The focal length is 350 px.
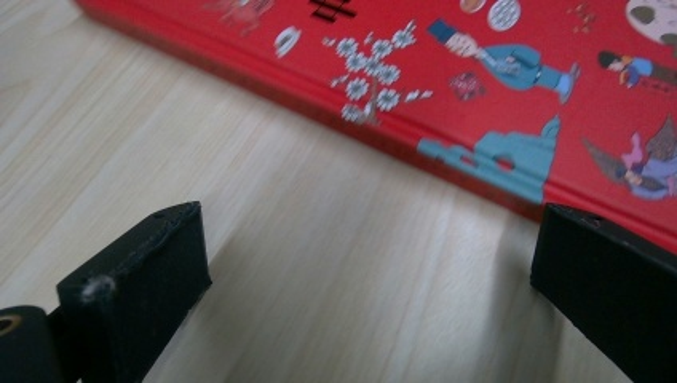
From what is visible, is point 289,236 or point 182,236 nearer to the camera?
point 182,236

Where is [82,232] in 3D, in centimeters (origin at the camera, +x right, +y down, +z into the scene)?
(-7.6, 1.2, 10.2)

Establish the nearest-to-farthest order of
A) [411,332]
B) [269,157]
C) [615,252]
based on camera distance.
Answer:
1. [615,252]
2. [411,332]
3. [269,157]

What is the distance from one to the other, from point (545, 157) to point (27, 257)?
0.153m

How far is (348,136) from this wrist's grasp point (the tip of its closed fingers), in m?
0.026

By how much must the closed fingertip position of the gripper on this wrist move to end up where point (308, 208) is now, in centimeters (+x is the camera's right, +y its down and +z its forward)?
(-1.9, -0.2, -0.8)

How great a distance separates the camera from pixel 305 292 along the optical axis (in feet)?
0.313

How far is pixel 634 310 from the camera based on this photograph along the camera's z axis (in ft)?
0.204

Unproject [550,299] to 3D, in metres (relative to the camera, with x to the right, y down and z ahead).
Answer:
(0.054, 0.027, 0.088)

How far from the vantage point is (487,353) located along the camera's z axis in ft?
0.294

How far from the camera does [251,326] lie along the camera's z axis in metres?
0.092

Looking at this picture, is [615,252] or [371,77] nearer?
[615,252]

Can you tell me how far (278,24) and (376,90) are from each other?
0.144 ft

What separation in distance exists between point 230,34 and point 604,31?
0.130m

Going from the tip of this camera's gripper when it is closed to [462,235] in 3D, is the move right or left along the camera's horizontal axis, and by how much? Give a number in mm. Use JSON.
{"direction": "right", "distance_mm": 27}

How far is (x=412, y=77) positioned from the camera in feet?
0.368

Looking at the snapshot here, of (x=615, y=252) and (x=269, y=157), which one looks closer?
(x=615, y=252)

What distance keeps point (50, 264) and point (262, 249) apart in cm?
6.1

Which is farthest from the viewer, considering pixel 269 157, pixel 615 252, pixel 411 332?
pixel 269 157

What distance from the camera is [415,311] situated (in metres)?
0.093

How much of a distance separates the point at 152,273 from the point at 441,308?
71 millimetres

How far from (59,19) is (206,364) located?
0.145 meters

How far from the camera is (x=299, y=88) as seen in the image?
0.364ft

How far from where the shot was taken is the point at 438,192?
10.7 cm

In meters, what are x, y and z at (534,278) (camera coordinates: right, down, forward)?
(0.054, 0.024, 0.095)

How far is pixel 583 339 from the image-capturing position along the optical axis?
91 millimetres

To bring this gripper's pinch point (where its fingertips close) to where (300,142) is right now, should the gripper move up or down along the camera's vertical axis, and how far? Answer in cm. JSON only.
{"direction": "up", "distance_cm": 2.4}
